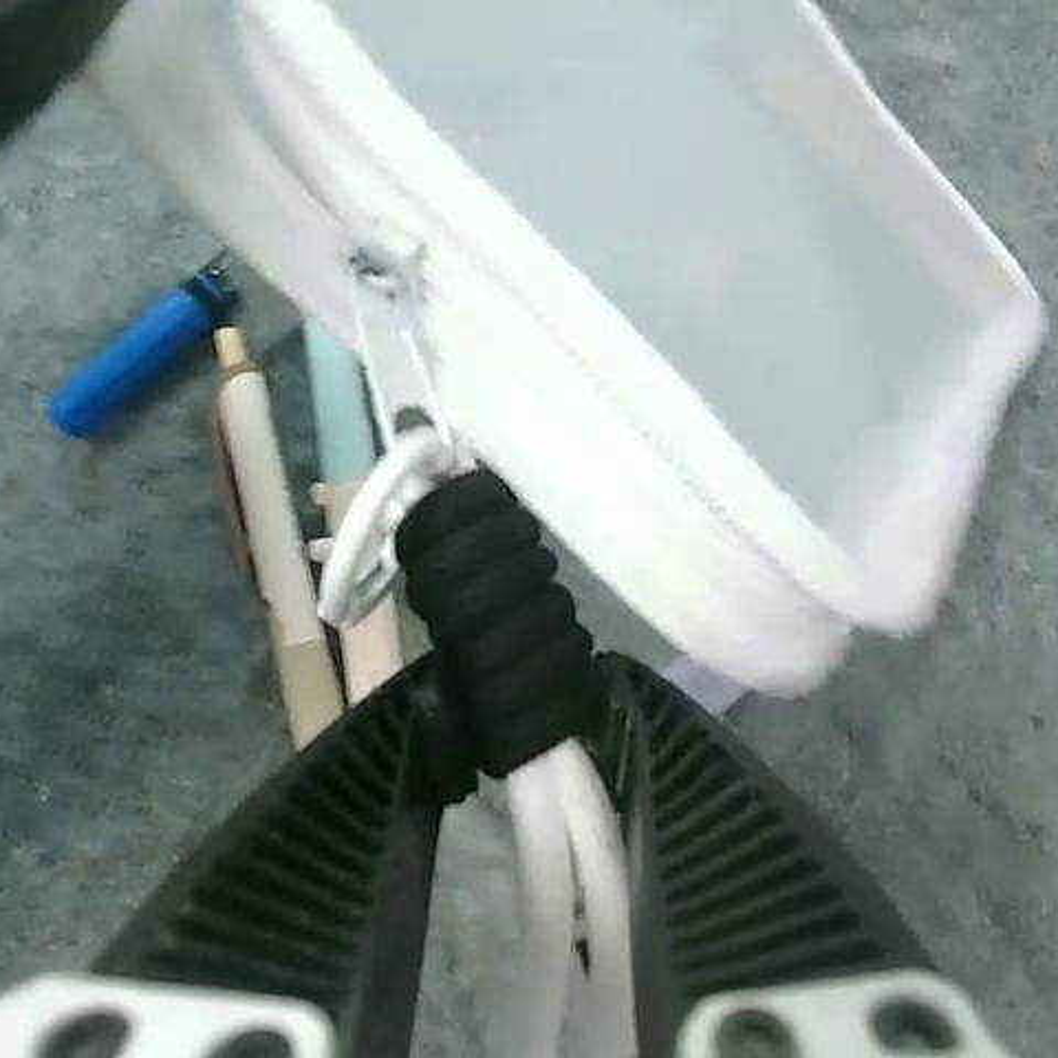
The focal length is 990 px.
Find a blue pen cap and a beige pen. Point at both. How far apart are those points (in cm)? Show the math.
Blue pen cap: at (137, 360), depth ≈ 22.9 cm
Beige pen: at (281, 578), depth ≈ 21.6 cm
Gap in the image plane ≈ 6.2 cm
Depth gap = 22.9 − 21.6 = 1.3 cm
Straight-line distance = √(gap in the image plane² + depth gap²) = √(6.2² + 1.3²) = 6.3 cm
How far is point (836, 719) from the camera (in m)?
0.24
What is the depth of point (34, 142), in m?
0.24
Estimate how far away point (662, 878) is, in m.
0.10
